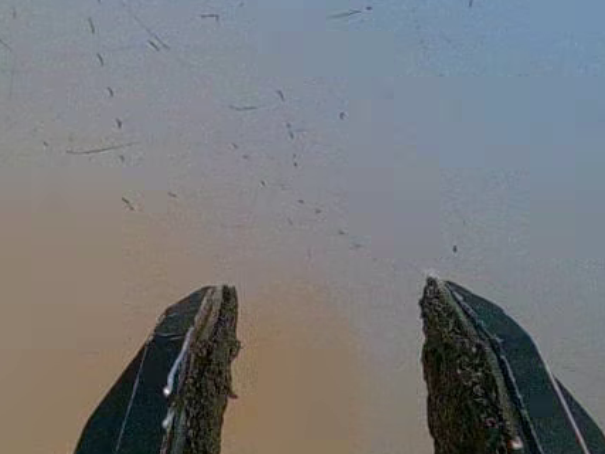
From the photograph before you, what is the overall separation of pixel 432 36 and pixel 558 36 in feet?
0.11

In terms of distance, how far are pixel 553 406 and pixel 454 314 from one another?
2.4 centimetres

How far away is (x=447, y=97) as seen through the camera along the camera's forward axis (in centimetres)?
18.6

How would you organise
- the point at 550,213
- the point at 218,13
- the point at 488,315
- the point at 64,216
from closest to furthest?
the point at 488,315 < the point at 218,13 < the point at 550,213 < the point at 64,216

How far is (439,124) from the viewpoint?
7.59 inches

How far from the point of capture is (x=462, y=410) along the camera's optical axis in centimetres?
8.9

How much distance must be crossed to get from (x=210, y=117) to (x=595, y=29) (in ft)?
0.40

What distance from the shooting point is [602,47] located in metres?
0.17

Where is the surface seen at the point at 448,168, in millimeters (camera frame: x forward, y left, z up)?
(204, -50, 20)

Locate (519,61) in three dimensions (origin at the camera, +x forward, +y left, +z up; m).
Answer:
(0.175, -0.064, 0.049)

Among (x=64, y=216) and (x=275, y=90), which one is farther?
(x=64, y=216)

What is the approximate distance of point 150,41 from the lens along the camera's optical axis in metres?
0.19

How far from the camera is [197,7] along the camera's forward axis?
17.8cm

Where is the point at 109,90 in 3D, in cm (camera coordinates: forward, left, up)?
(20.2, 6.9, 4.9)

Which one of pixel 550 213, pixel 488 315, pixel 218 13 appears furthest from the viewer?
pixel 550 213

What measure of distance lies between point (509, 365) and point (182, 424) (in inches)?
1.78

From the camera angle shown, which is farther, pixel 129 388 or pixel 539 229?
pixel 539 229

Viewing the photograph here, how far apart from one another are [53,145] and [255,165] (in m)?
0.08

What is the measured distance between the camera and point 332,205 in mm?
223

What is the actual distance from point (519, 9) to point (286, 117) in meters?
0.08

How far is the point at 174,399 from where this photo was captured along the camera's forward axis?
76mm

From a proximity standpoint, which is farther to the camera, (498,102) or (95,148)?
(95,148)

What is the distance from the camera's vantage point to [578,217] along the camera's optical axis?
20.9cm
